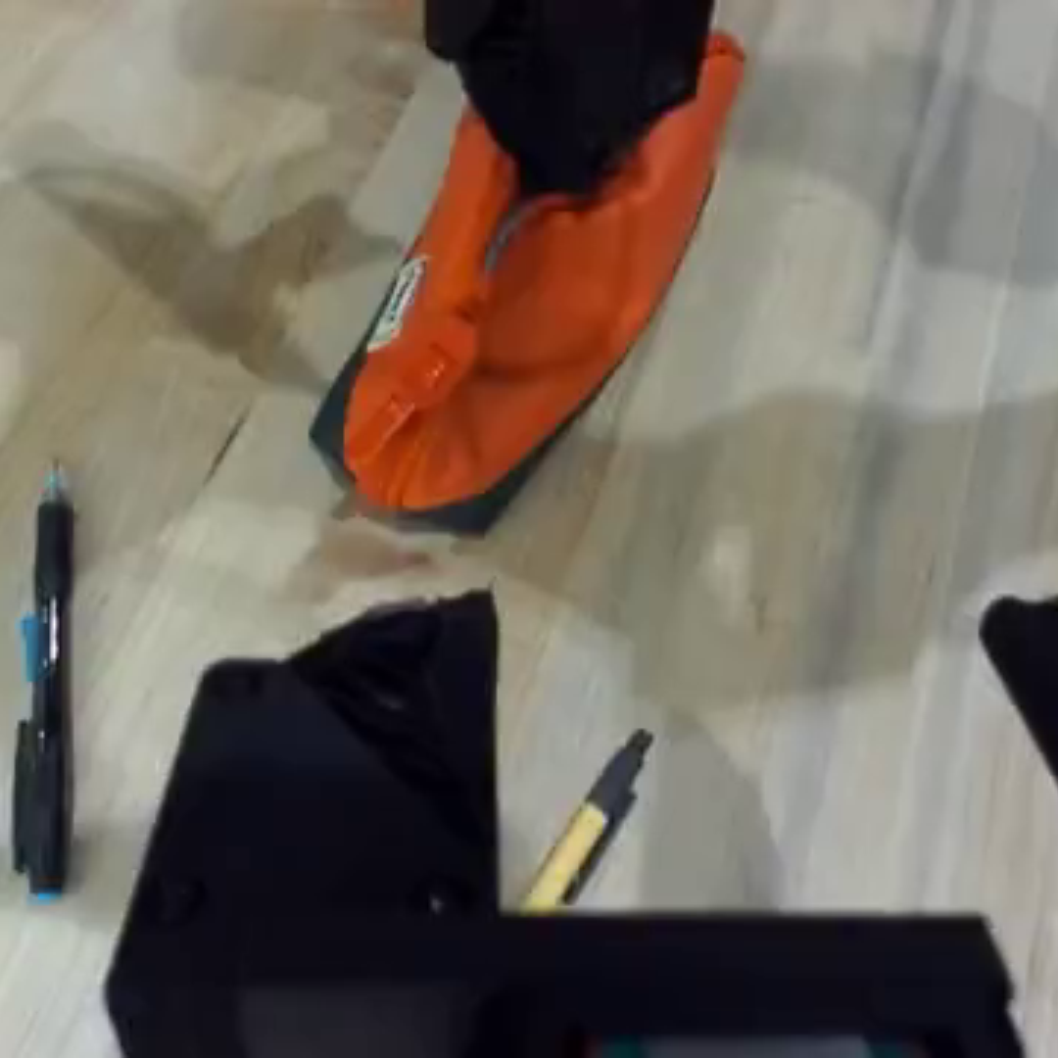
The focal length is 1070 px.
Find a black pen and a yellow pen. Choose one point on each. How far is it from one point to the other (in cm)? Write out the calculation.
Black pen: pixel (42, 768), depth ≈ 33.6 cm
Yellow pen: pixel (598, 821), depth ≈ 36.2 cm
Offset across the image ≈ 17.8 cm
Depth offset = 36.2 - 33.6 = 2.6 cm
Distance = √(offset across the image² + depth offset²) = √(17.8² + 2.6²) = 18.0 cm
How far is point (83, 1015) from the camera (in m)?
0.321
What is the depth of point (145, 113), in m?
0.439
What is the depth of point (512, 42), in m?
0.304
